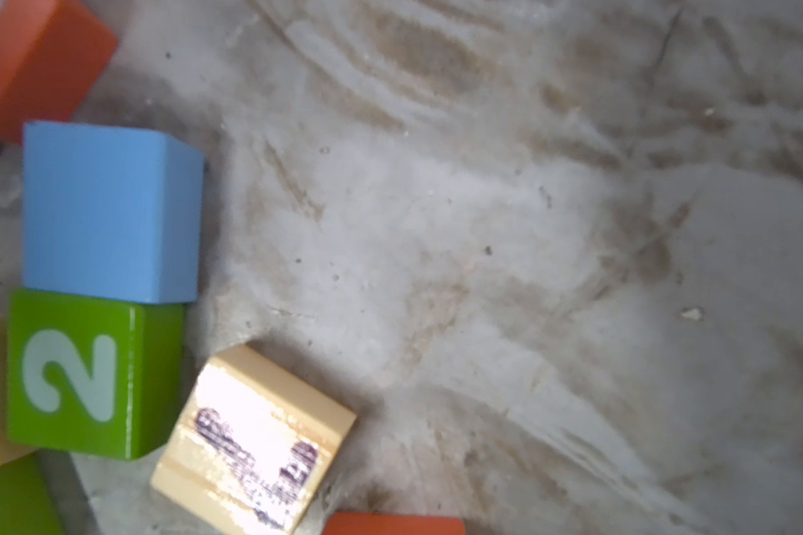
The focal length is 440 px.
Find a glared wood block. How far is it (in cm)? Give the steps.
Position in the image: (252, 446)
Edge pixels: (183, 408), (317, 490)
Apparent size = sqrt((317 - 183)^2 + (490 - 408)^2) = 157 px
Real size ≈ 3.0 cm
Depth = focal length * real size / apparent size = 440 * 3.0 / 157 = 8.4 cm
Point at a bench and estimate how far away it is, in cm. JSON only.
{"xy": [725, 280], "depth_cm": 8.7}
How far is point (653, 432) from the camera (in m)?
0.091
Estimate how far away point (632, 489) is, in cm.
9.2
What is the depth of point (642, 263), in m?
0.088
